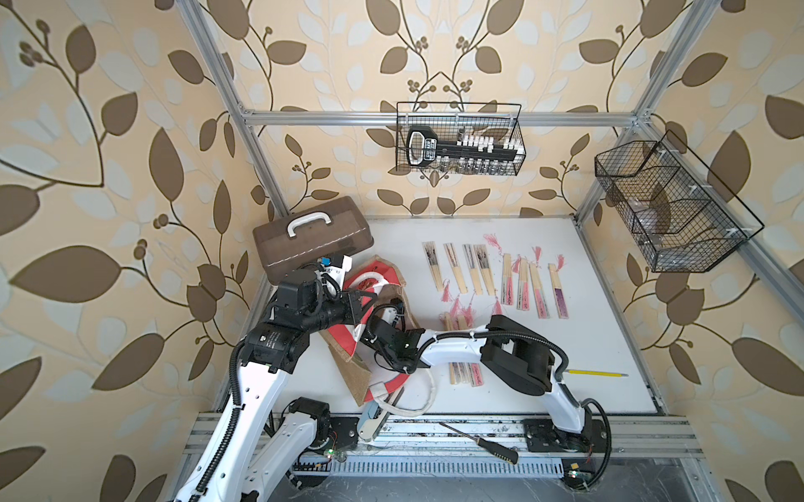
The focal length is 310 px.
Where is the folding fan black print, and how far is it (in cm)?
(429, 247), 112.1 cm
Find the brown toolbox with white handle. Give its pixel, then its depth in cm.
(339, 229), 91.0 cm
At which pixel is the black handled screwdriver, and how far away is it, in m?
(509, 455), 0.706 m
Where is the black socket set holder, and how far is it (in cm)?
(424, 148), 84.9 cm
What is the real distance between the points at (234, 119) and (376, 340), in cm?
78.1
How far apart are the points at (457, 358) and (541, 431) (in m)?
0.387
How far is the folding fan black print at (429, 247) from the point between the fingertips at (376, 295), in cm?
46.1
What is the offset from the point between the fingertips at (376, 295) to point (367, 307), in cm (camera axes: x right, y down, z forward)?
-1.5, 2.1, -3.1
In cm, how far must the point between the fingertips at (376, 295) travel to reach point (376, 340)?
9.6
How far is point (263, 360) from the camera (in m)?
0.464
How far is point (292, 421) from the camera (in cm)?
62.2
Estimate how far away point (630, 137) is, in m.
0.949
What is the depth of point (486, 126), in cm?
94.7
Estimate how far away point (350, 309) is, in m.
0.595
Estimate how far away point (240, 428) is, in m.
0.415
